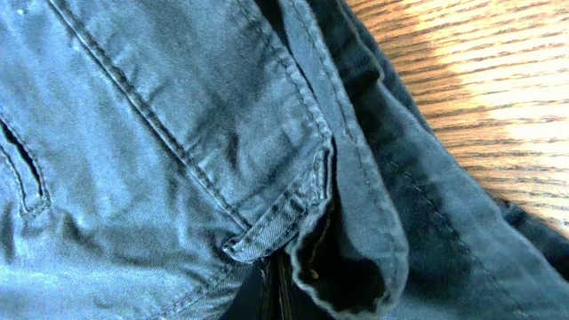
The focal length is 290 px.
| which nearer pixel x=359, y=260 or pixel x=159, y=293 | Pixel x=359, y=260 |
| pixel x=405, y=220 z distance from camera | 7.6 centimetres |
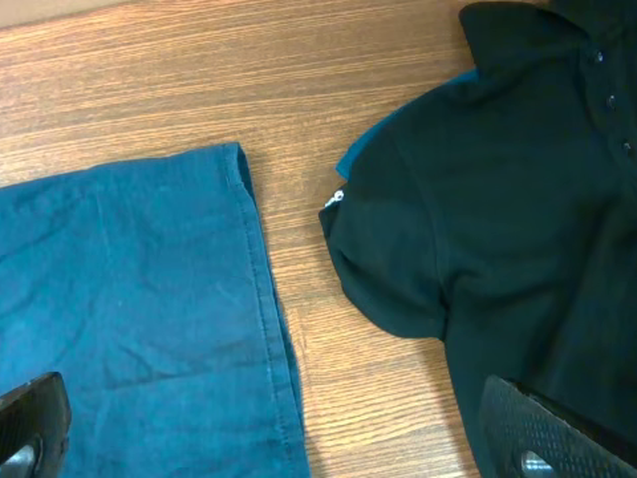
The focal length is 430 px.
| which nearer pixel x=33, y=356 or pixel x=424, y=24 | Pixel x=33, y=356 |
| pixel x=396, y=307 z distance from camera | 29.8 centimetres |
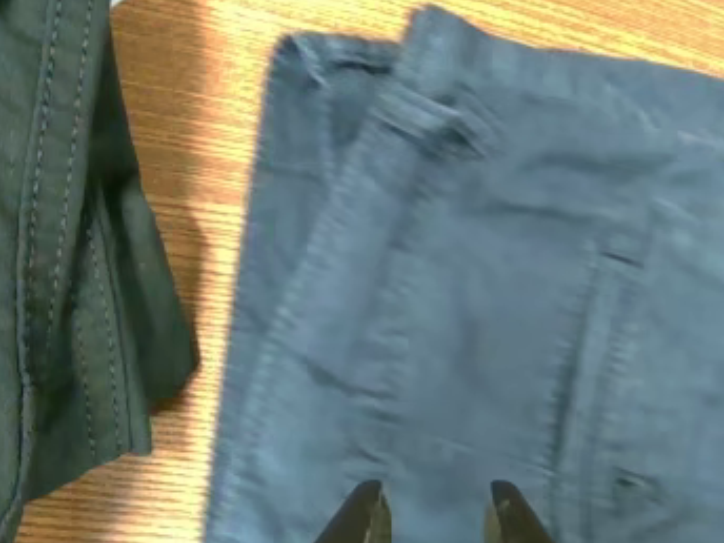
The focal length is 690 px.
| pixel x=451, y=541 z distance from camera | 20.7 centimetres |
